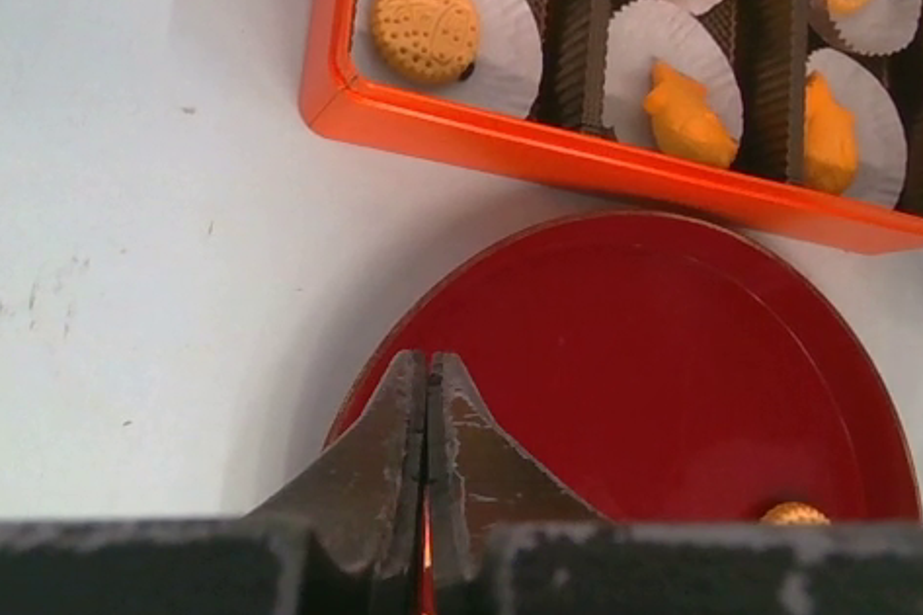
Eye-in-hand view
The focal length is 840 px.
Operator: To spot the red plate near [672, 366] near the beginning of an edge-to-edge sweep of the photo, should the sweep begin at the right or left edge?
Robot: Right.
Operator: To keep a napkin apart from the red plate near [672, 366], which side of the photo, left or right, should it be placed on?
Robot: Left.
